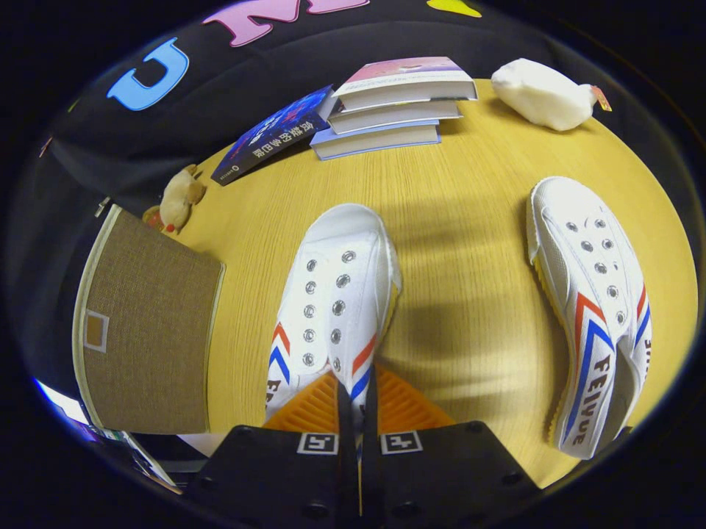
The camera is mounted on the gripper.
Q: If you measured from the camera, would the table at (x=471, y=220) or point (x=227, y=215) be closer?
A: table at (x=471, y=220)
Q: How far off is point (x=423, y=299) from whoever took this picture (m)?
A: 0.172
Q: Which one is deeper in the image, point (x=289, y=334) or point (x=392, y=332)?
A: point (x=392, y=332)
